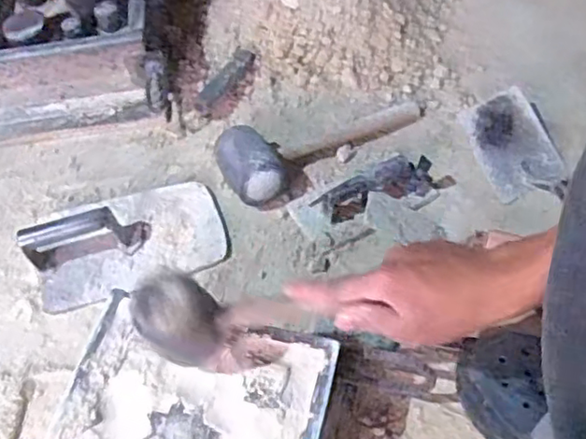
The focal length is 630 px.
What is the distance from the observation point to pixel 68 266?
30.69 inches

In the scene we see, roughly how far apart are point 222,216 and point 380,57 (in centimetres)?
34.4

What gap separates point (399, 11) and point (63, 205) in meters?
0.559

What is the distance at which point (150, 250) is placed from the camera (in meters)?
0.782

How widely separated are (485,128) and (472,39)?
0.705 ft

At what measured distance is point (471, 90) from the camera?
924mm

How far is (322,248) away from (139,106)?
34.7 cm

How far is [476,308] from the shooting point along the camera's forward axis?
0.437 metres

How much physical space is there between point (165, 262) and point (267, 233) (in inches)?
5.08

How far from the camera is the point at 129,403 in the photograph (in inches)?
21.67

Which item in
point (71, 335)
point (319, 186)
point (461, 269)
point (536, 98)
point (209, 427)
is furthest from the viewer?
point (536, 98)

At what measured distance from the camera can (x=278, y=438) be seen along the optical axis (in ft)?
1.702

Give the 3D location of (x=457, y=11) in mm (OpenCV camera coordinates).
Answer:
(262, -332, 1007)

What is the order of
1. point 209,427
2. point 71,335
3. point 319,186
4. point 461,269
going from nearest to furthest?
1. point 461,269
2. point 209,427
3. point 71,335
4. point 319,186

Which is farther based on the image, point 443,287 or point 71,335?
point 71,335

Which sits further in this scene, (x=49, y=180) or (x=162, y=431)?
(x=49, y=180)

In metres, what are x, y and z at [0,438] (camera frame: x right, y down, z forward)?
(-0.309, 0.232, 0.670)

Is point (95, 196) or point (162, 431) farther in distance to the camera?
point (95, 196)

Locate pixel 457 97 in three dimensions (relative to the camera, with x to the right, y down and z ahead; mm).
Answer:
(239, -177, 916)

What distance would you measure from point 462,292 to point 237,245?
0.385m

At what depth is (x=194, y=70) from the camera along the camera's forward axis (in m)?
0.955

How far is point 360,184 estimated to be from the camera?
29.90 inches

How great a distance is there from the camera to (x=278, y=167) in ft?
2.496
